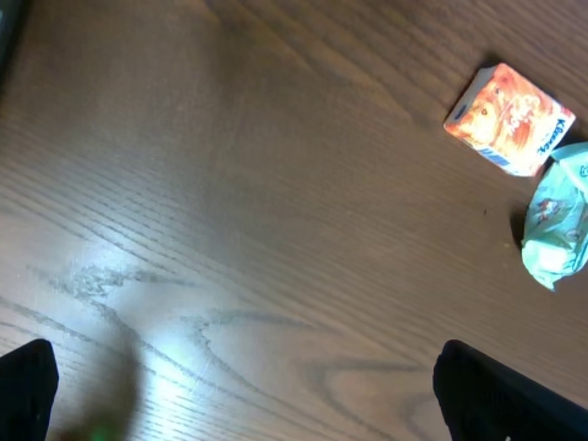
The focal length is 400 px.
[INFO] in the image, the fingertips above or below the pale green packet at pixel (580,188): below
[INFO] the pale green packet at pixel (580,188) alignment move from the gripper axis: right: 0.259 m / down: 0.038 m
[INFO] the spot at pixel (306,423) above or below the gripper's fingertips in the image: below
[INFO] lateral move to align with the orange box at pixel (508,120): right: 0.188 m
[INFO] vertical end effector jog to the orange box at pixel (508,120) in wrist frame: up: 0.013 m
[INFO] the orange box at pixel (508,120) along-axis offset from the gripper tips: 0.213 m
